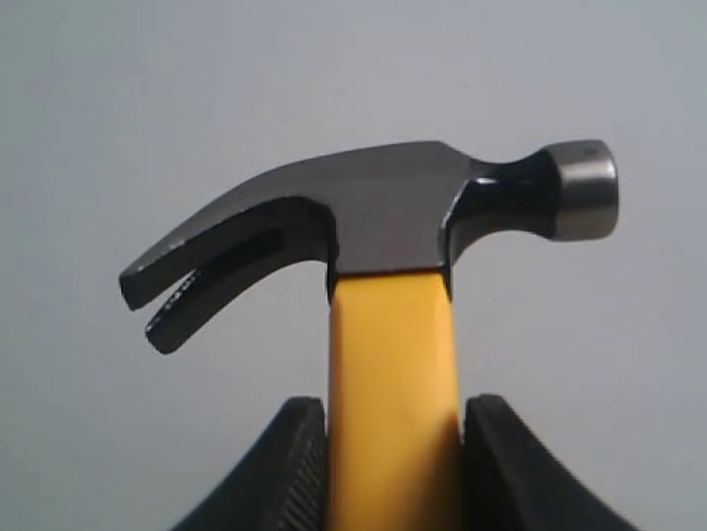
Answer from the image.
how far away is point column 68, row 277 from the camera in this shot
Estimated at 55.0 cm.
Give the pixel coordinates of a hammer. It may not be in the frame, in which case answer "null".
column 390, row 218
